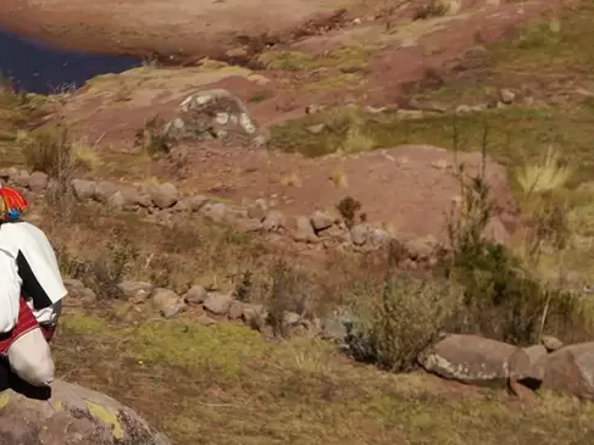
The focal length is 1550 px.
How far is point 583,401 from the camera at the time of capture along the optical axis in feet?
37.0

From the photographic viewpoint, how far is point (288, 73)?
22.3 meters

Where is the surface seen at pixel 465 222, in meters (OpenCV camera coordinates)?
(1.66, 0.00, 15.40)

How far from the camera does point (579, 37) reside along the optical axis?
71.6 feet

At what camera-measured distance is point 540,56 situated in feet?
70.0

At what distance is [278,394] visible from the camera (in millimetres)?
10612

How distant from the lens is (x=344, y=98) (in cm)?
2072

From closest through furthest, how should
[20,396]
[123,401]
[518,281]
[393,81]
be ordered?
[20,396] < [123,401] < [518,281] < [393,81]

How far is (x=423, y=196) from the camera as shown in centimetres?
1622

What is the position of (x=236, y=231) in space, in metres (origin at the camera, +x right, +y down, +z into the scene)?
(-0.61, 0.08, 15.50)

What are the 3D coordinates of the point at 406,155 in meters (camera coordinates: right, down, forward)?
(1.20, -0.74, 17.02)

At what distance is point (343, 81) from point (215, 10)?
16.2ft

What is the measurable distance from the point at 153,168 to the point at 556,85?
18.6 feet

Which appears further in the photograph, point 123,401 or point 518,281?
point 518,281

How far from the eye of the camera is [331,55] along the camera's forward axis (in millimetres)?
22740

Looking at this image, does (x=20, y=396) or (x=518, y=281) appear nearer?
(x=20, y=396)

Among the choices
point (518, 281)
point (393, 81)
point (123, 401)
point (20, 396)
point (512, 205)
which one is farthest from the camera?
point (393, 81)

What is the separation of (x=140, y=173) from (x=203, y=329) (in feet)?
21.2

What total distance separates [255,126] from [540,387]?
8.29 m

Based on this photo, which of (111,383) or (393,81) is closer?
(111,383)

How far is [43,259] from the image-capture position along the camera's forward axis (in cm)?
655

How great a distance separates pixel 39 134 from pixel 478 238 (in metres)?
7.51

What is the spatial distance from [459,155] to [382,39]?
6.09 m
